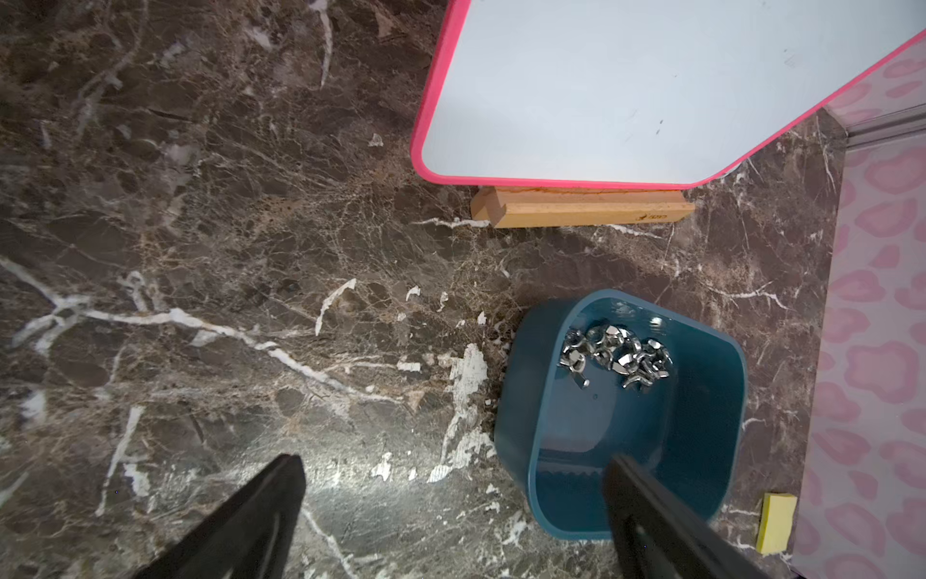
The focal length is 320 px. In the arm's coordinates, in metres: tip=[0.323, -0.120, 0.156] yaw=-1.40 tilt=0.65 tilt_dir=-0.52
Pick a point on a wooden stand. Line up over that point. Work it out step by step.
Wooden stand: at (509, 206)
Going straight down, the gripper lands at: (363, 370)
Error right in the picture ≈ 0.075 m
Error up in the picture ≈ 0.100 m
Picture right, in the arm's axes = (cos(yaw), sin(yaw)) = (cos(-1.40), sin(-1.40)) = (0.170, -0.985)
Picture up, in the arm's axes = (-sin(yaw), cos(yaw)) = (0.985, 0.170)
Move = error right × picture right + error up × picture up = 0.075 × (0.170, -0.985) + 0.100 × (0.985, 0.170) = (0.111, -0.057) m
Target = tip + move = (0.323, -0.120) + (0.111, -0.057) = (0.434, -0.177) m
Length of the move = √(0.111² + (-0.057)²) = 0.125 m
Lined up before moving (within 0.02 m)? 0.125 ≥ 0.02, so no
